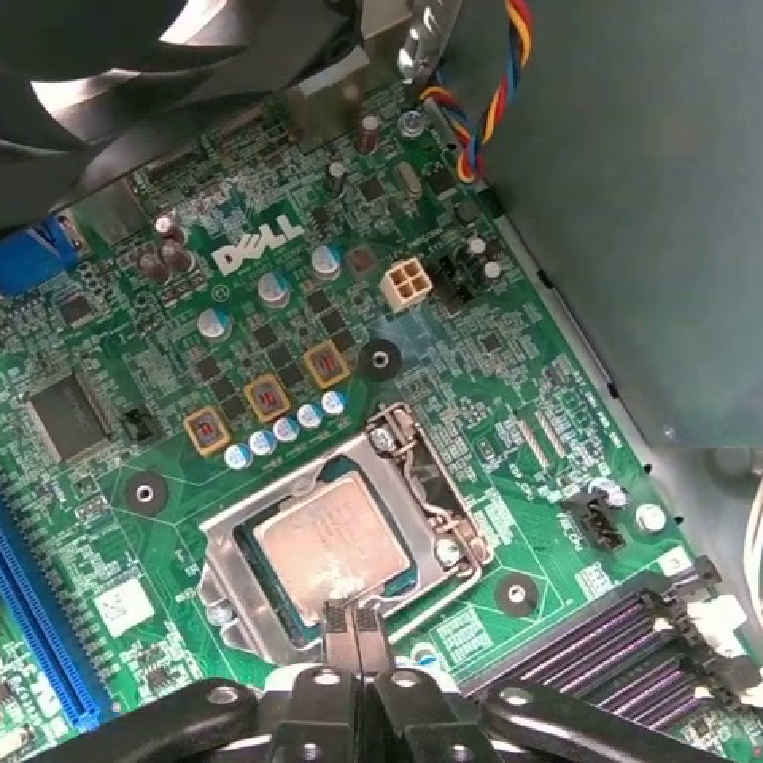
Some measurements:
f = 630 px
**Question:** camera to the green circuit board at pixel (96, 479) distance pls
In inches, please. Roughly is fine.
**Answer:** 7

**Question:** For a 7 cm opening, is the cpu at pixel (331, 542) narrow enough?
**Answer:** yes

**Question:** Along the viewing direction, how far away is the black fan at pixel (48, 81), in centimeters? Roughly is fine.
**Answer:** 10

